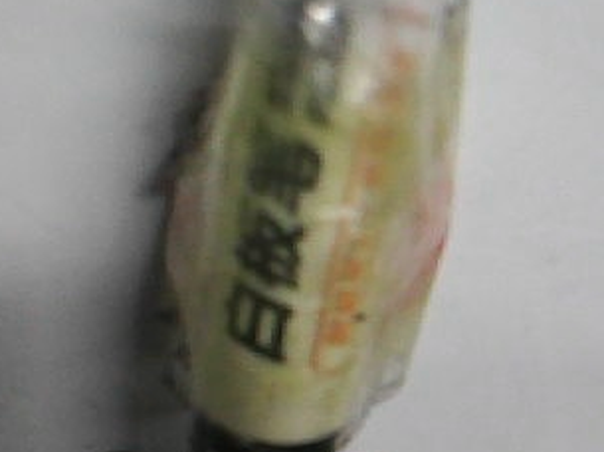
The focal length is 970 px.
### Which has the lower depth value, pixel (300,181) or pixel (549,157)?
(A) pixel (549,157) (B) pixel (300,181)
(B)

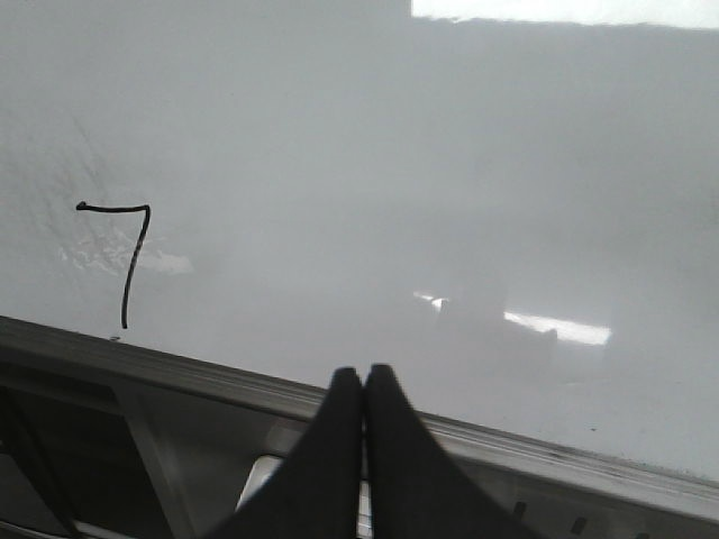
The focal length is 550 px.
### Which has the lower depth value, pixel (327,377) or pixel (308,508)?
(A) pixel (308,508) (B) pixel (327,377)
(A)

